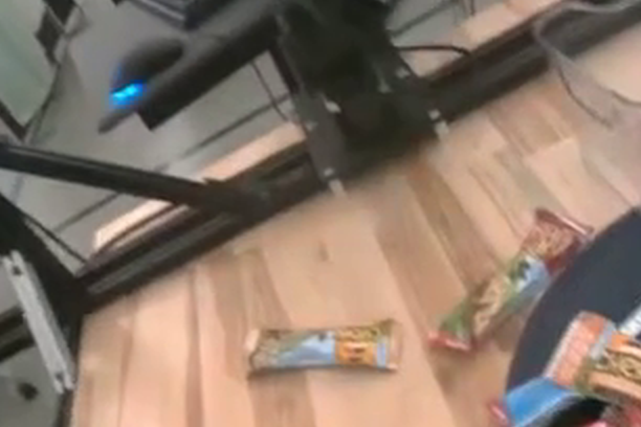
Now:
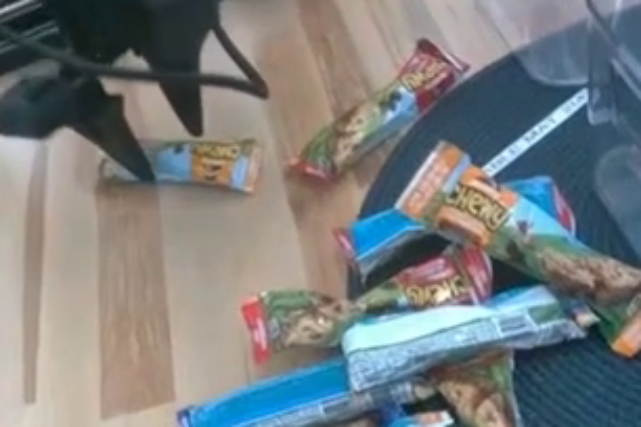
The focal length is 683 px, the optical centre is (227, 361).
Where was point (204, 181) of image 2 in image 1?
[349, 362]
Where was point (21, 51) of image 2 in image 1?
[170, 258]
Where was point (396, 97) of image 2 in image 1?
[525, 266]
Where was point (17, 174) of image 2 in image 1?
[174, 367]
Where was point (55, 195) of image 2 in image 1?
[210, 386]
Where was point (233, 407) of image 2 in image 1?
out of view
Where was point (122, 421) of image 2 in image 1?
out of view
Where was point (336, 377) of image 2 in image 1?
out of view
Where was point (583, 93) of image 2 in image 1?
out of view
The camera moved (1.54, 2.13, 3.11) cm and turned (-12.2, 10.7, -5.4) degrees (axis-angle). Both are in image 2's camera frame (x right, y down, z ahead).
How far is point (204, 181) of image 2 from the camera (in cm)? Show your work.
Same point in image 1: (349, 362)
Lens distortion: small
Corrected for the turn = (349, 362) rotated by (12.2, -10.7, 5.4) degrees = (227, 221)
Parallax in y = 221 - 181 = 40 px
Pixels from centre = 221 - 361 = -140 px
Depth = (focal length * move down - pixels from centre * move ahead) / parallax = (683 * 2.13 - (-140) * 3.11) / 40 = (1454.79 - (-435.4)) / 40 = 1890.19 / 40 = 47.3 cm
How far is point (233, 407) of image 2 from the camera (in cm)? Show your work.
Same point in image 1: out of view, so can't triangulate
Depth by eye ~ 34.9 cm
